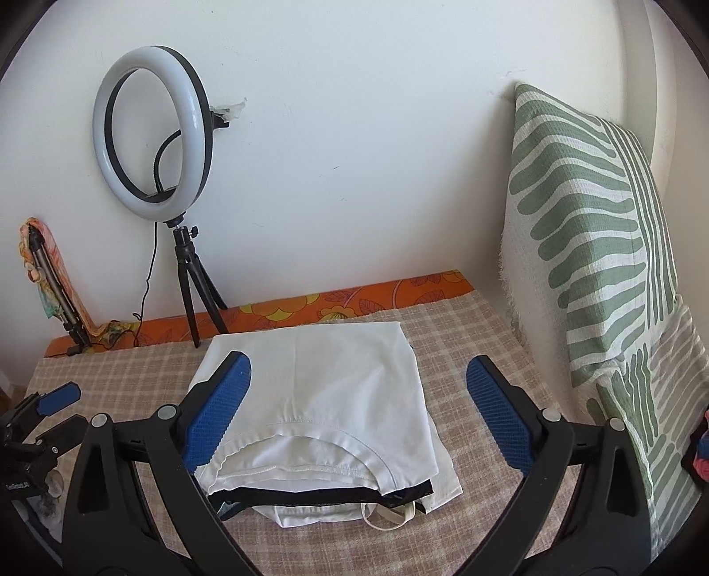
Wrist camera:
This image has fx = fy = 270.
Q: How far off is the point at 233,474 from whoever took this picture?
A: approximately 0.19 metres
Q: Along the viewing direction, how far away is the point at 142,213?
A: approximately 0.30 metres
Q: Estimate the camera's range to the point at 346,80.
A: approximately 0.31 metres
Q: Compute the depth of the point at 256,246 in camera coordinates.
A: approximately 0.44 metres
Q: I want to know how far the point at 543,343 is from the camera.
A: approximately 0.39 metres
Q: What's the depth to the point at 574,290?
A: approximately 0.33 metres
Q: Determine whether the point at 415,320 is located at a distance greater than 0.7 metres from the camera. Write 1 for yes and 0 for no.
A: 0
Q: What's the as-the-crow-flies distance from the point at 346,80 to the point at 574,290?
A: approximately 0.46 metres
